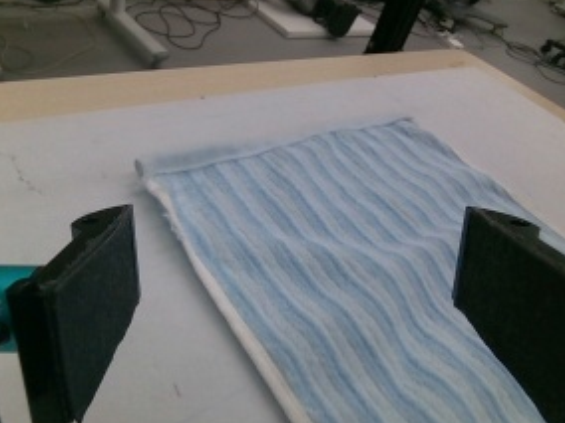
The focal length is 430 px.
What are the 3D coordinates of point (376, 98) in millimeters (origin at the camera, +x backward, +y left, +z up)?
(-424, -91, 110)

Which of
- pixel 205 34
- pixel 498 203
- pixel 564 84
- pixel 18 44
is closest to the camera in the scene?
pixel 498 203

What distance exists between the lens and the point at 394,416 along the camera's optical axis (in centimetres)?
18.7

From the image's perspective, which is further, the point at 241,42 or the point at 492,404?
the point at 241,42

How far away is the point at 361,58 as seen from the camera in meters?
0.498

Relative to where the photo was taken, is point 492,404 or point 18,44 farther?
point 18,44

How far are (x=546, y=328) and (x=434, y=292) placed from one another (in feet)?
0.593

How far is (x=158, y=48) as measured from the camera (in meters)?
1.536

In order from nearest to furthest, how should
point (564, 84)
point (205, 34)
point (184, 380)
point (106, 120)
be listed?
point (184, 380) < point (106, 120) < point (205, 34) < point (564, 84)

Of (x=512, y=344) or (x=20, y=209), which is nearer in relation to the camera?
(x=512, y=344)

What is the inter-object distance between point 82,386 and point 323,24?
7.643 ft

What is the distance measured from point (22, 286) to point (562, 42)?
3848 mm

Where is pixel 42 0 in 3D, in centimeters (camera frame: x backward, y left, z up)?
(-166.8, 97.3, 85.8)

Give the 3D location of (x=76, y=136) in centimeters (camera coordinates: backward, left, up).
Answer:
(-25.6, 12.7, 4.7)

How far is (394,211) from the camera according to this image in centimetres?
29.4

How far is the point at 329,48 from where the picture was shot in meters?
2.094

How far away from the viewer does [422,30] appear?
8.885 ft

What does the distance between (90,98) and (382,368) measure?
0.826ft

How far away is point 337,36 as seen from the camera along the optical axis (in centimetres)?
222.0

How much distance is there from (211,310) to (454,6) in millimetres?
3384

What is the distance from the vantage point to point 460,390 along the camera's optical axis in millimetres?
206

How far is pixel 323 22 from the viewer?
85.72 inches

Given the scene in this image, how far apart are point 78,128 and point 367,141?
0.216 m
